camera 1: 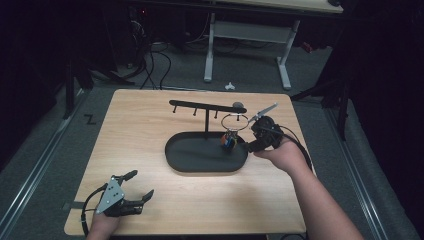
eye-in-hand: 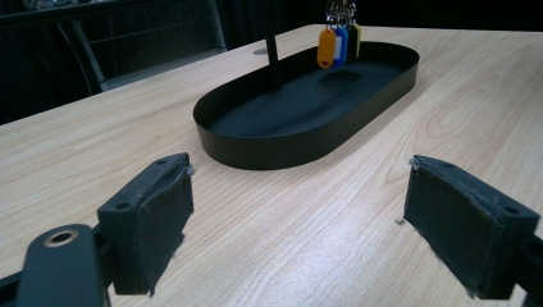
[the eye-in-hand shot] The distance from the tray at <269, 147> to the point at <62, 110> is 0.379 metres.
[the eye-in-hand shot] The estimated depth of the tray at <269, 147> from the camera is 0.219 metres.
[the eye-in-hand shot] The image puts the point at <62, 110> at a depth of 0.419 metres.
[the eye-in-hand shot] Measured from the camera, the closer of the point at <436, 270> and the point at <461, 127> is the point at <436, 270>.
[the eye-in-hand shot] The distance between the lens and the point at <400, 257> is 0.151 metres.
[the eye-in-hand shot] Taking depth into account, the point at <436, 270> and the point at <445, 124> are 0.160 metres apart.
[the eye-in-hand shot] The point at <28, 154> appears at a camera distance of 0.312 metres.
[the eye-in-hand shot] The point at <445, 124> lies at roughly 0.254 metres from the camera.
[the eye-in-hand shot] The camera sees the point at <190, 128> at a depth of 0.314 metres.
